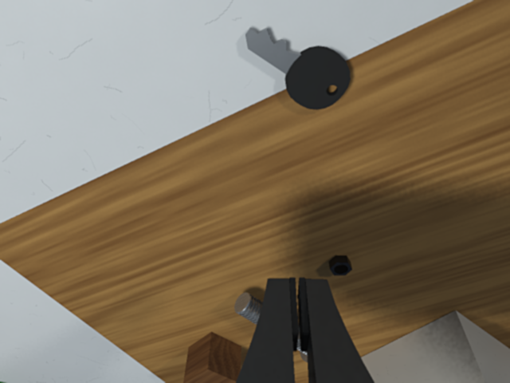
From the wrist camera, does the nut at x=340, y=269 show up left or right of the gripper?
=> Easy: right.
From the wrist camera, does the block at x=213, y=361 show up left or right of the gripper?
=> Easy: left.
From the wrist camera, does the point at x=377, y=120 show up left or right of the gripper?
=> Easy: right.
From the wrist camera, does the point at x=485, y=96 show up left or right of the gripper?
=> Easy: right.
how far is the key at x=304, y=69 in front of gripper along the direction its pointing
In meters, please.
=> About 0.052 m, forward only.
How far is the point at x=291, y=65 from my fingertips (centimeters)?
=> About 7.4 cm.
